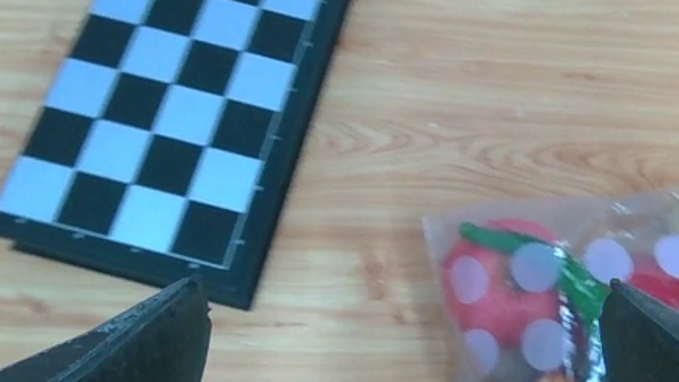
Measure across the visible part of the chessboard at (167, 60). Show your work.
True size: about 16.2 cm
Edges: (78, 32), (313, 108)
Size in pixels = sqrt((313 - 78)^2 + (108 - 32)^2) = 247 px
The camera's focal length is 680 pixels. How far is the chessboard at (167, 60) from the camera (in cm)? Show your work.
Depth = focal length * true size / size in pixels = 680 * 16.2 / 247 = 44.6 cm
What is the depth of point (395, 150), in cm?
47.4
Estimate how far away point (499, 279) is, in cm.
37.1
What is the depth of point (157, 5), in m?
0.452
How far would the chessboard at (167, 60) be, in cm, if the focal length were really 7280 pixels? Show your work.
Depth = focal length * true size / size in pixels = 7280 * 16.2 / 247 = 477.5 cm
